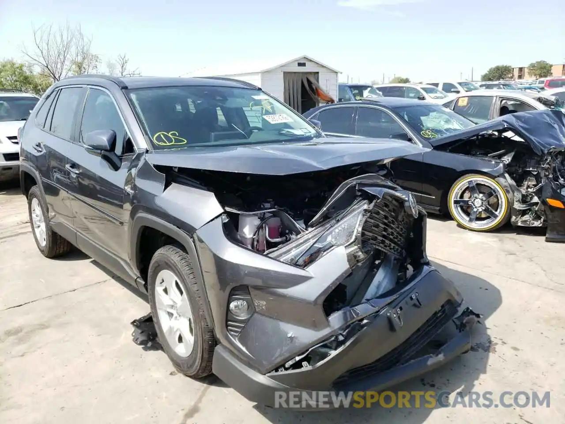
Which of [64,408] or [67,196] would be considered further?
[67,196]

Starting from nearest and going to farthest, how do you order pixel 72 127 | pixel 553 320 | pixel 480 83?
pixel 553 320 → pixel 72 127 → pixel 480 83

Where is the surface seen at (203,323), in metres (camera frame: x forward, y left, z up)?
(2.61, 0.45, -0.64)

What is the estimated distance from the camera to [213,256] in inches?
96.9

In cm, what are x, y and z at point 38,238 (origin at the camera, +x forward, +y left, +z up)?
(534, 284, -31)

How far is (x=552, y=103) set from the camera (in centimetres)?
985

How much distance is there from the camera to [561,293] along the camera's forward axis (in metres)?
4.01

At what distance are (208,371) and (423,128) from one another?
16.1 ft

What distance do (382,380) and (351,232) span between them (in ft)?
2.58

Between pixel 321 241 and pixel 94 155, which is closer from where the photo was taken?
pixel 321 241

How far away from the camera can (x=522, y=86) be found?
2225 cm

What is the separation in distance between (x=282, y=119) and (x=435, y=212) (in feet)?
10.1

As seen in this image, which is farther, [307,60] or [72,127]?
[307,60]

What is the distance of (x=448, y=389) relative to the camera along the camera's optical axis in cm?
277

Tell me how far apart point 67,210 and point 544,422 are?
3.98 m

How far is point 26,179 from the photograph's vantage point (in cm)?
530

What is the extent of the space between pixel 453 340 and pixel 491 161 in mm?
3566

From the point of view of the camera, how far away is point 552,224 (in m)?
5.16

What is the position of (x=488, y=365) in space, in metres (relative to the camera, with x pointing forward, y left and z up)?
(3.00, -1.35, -1.00)

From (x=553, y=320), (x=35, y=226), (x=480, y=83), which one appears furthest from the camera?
(x=480, y=83)

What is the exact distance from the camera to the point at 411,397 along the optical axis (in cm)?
271

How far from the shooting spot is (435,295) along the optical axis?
2.77 m

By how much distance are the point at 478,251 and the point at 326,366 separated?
11.4 ft
